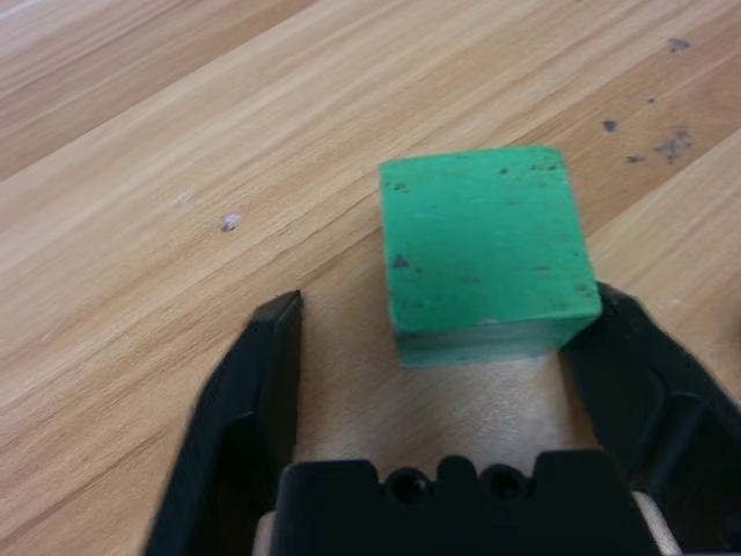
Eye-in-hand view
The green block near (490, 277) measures 3.8 cm across.
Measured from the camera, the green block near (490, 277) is 8.7 cm away.
